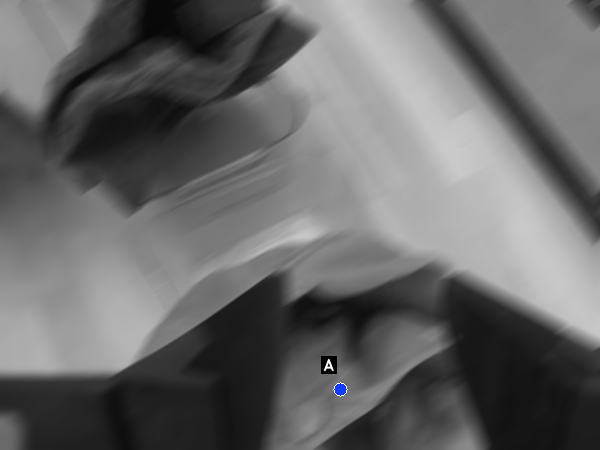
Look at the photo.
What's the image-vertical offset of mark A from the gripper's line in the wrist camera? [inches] 2.8 in down.
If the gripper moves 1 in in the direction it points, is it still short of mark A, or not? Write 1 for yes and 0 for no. 1
